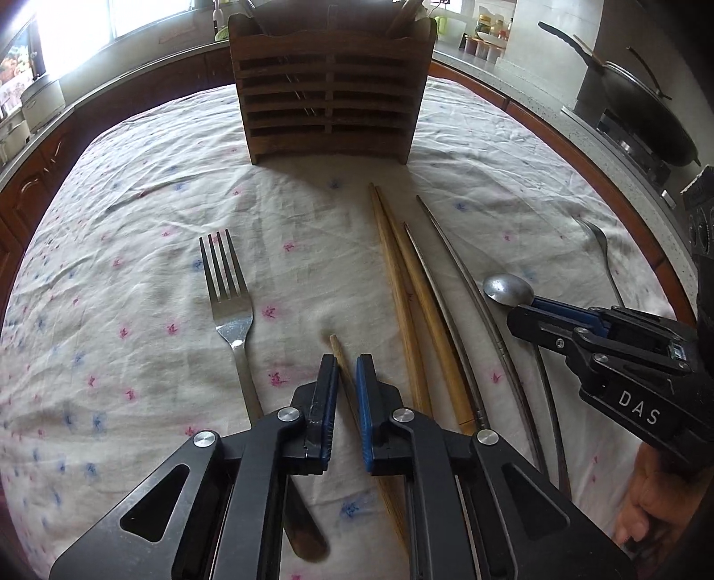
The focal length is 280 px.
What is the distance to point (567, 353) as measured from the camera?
0.332 feet

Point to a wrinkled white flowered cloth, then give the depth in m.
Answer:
(134,232), 0.168 m

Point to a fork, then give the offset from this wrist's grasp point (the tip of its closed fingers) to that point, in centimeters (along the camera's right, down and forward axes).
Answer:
(230, 299), offset (-6.2, -3.1, 1.2)

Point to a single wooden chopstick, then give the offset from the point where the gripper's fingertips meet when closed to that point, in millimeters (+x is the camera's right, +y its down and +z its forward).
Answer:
(338, 352), offset (-2, -6, 0)

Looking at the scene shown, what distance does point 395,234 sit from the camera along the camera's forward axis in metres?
0.173

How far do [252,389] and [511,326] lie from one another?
14.4 centimetres

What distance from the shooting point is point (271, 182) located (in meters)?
0.198

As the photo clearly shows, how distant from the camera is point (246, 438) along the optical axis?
0.071 m

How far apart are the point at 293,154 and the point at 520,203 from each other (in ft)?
0.705

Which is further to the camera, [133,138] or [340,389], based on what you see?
[133,138]

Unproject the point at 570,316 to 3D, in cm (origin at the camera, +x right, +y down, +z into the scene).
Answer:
(13.2, 1.4, 11.9)

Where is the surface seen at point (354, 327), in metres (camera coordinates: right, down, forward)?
(0.005, 0.018, 0.139)

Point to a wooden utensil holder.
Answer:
(329, 93)

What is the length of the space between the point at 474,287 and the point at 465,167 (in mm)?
146

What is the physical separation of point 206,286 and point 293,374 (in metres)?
0.074

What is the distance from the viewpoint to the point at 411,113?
18.5 centimetres

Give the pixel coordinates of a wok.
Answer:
(647, 111)

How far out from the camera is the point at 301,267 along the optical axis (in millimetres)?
156

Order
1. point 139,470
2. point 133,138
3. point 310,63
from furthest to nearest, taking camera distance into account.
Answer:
1. point 133,138
2. point 310,63
3. point 139,470

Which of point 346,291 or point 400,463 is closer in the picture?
point 400,463

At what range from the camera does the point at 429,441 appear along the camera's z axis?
67 mm

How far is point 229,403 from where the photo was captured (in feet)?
0.374
